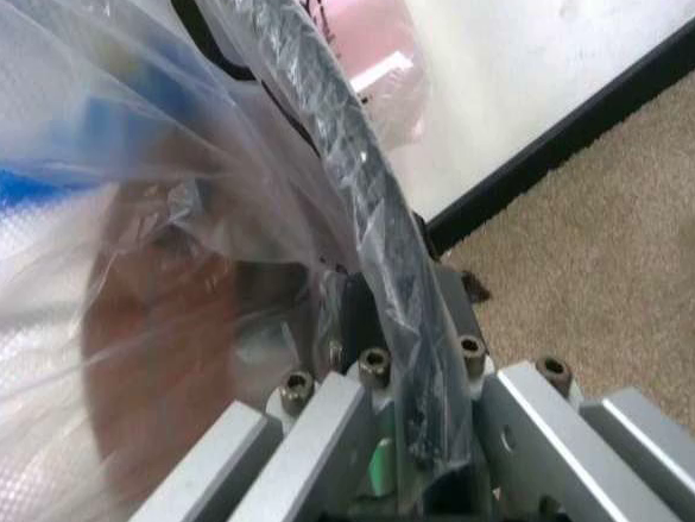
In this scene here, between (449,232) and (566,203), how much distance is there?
0.464ft

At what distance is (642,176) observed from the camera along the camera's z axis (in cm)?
43.1

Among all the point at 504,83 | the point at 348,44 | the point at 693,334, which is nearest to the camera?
the point at 348,44

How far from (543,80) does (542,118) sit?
38mm

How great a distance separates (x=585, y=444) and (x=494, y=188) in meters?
0.46

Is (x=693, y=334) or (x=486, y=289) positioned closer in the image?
(x=693, y=334)

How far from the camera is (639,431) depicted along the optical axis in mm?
69

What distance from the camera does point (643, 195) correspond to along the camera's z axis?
422mm

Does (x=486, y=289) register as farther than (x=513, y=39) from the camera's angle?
Yes

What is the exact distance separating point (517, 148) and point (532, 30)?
107 millimetres

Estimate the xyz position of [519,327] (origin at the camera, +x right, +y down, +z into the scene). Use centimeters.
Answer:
(19.7, 5.7, 43.6)

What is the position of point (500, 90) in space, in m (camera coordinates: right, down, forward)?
(0.171, -0.142, 0.424)

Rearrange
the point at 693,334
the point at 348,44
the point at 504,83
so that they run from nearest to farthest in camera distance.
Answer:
the point at 348,44 < the point at 693,334 < the point at 504,83

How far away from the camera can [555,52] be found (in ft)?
1.36

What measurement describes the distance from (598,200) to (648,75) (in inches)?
4.98

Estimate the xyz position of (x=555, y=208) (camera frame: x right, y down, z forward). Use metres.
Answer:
(0.257, -0.048, 0.469)

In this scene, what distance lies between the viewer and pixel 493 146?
0.46m

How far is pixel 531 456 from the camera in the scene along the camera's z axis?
0.07m

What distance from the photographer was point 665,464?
0.209 ft

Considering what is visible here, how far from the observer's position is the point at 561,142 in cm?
47.0

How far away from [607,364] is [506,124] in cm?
22.2

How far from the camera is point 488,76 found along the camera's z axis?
0.41 meters

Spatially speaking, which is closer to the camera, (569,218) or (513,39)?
(513,39)
